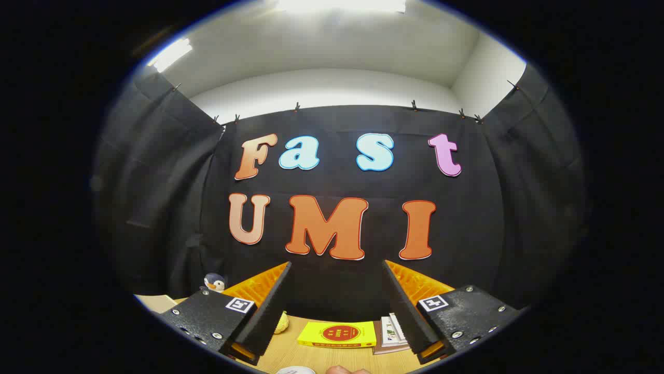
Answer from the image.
distance from camera to point (368, 290)?
A. 124 cm
B. 247 cm
C. 63 cm
D. 32 cm
Answer: C. 63 cm
Say which is nearer to the lens: point (288, 193) or point (253, 105).
A. point (288, 193)
B. point (253, 105)
Answer: A. point (288, 193)
How far from the camera would you say point (418, 212) is?
A. 72 cm
B. 39 cm
C. 133 cm
D. 21 cm
Answer: A. 72 cm
What distance is point (423, 79) from the camera at?
A. 82 cm
B. 256 cm
C. 145 cm
Answer: C. 145 cm
How far does point (287, 119) lie from the point of view of this shot?
A. 63 cm
B. 104 cm
C. 171 cm
Answer: B. 104 cm
depth of point (288, 116)
A. 69 cm
B. 105 cm
C. 160 cm
D. 46 cm
Answer: B. 105 cm
Not the pixel distance, the real one: how far is point (253, 105) from point (423, 79)?
A. 127 cm
B. 200 cm
C. 317 cm
Answer: B. 200 cm
